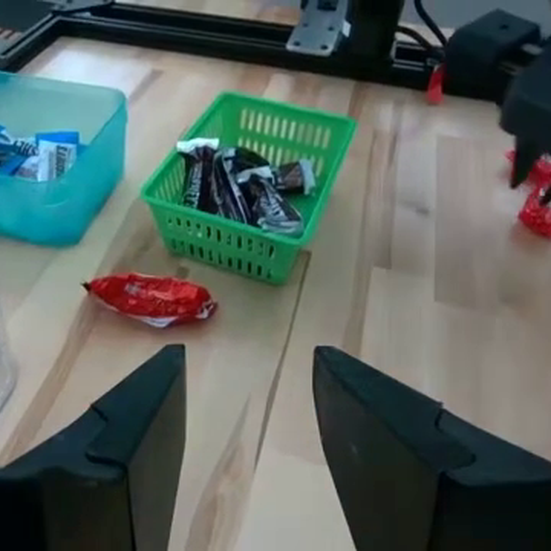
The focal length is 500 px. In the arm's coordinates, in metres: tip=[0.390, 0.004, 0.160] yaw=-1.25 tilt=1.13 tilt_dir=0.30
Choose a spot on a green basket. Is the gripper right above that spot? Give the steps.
Green basket: pixel (291, 132)
Where the gripper would land: below the image
Error right in the image ≈ 0.062 m
Error up in the image ≈ 0.304 m
Image right, in the arm's axes = (cos(yaw), sin(yaw)) = (cos(-1.25), sin(-1.25)) = (0.315, -0.949)
Image up, in the arm's axes = (-sin(yaw), cos(yaw)) = (0.949, 0.315)
Move = error right * image right + error up * image up = 0.062 * (0.315, -0.949) + 0.304 * (0.949, 0.315) = (0.308, 0.037) m
Goal = tip + move = (0.390, 0.004) + (0.308, 0.037) = (0.698, 0.041) m
Distance to move = sqrt(0.308^2 + 0.037^2) = 0.310 m
Lined up (within 0.02 m)? 0.310 >= 0.02, so no
